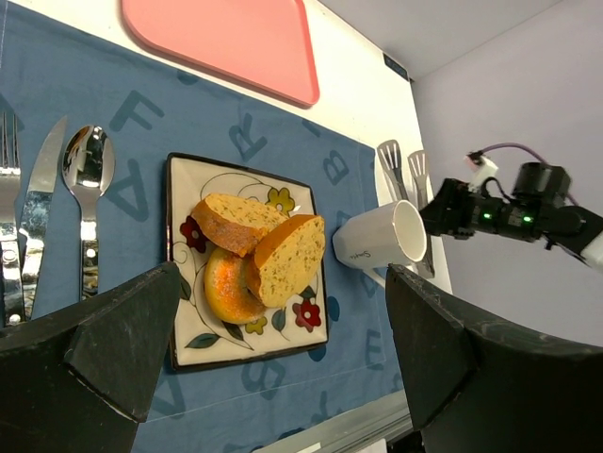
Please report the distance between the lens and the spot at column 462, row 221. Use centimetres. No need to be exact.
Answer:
61
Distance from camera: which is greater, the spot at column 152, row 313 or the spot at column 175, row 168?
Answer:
spot at column 175, row 168
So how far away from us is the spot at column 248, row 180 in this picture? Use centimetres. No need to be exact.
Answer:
44
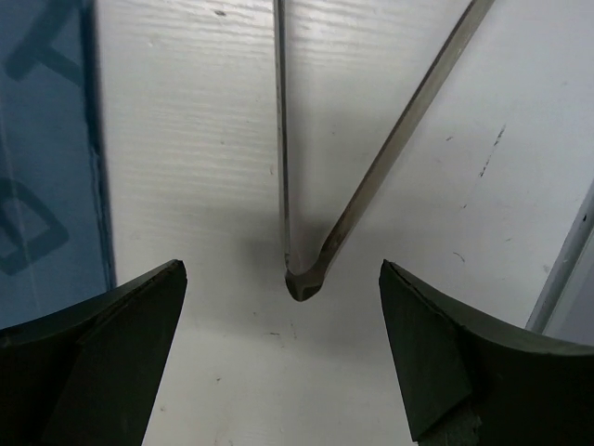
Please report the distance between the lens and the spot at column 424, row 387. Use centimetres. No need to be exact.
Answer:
10
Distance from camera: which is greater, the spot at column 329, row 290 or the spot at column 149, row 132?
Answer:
spot at column 329, row 290
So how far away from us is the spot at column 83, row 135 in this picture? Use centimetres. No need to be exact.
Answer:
18
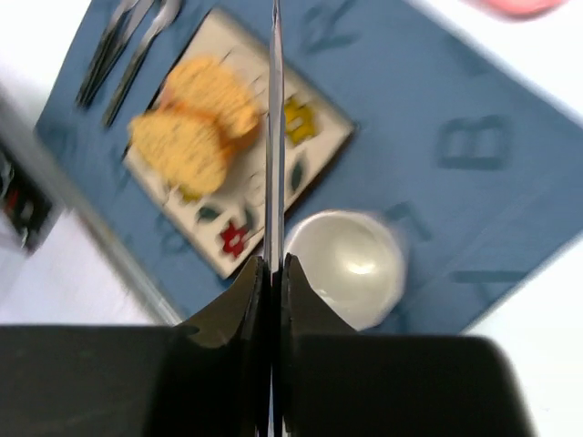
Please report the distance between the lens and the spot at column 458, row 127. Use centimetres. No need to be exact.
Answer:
30
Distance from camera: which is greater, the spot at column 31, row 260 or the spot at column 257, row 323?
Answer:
spot at column 31, row 260
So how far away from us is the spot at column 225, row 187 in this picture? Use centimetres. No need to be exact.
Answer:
39
